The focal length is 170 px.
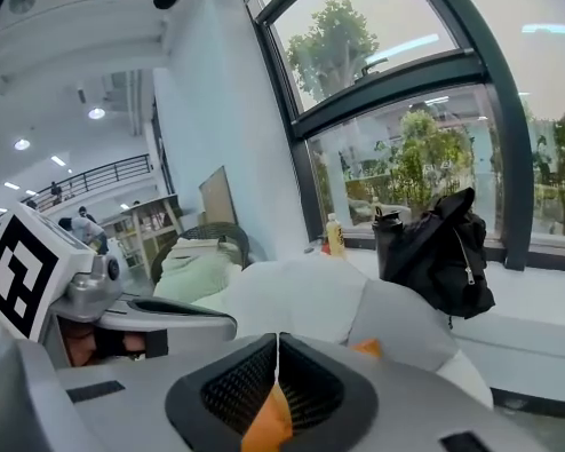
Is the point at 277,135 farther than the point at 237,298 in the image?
Yes

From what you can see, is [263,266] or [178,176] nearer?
[263,266]

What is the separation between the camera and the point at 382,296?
1.150 ft

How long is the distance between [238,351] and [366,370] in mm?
62

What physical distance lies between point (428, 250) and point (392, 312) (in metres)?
0.17

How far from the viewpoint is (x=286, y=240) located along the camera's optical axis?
894 millimetres

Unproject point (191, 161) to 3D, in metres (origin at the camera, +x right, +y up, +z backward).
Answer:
(-0.871, 0.638, -1.525)

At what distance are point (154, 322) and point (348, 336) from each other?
1.439 ft

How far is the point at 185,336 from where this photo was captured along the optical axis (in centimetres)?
9.1

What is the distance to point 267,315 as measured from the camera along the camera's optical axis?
18.68 inches

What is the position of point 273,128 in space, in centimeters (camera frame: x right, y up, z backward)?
(-4.3, 51.4, -85.9)

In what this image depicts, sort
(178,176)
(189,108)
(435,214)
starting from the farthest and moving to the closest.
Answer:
1. (178,176)
2. (189,108)
3. (435,214)

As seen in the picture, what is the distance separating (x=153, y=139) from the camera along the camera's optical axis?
497.9 cm

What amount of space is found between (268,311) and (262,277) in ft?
0.37

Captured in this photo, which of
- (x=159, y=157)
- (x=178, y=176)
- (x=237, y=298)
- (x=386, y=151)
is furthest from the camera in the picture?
(x=159, y=157)

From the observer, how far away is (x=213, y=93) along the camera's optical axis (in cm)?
86.8

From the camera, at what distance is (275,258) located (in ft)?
2.87

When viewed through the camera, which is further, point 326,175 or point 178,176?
point 178,176

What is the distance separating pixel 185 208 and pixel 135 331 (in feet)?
8.61

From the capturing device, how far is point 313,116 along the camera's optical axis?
790 millimetres

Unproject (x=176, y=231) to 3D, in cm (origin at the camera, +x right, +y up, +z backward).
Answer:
(-111.2, -4.0, -164.1)

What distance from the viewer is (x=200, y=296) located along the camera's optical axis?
22.25 inches

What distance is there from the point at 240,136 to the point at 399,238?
79.0 cm
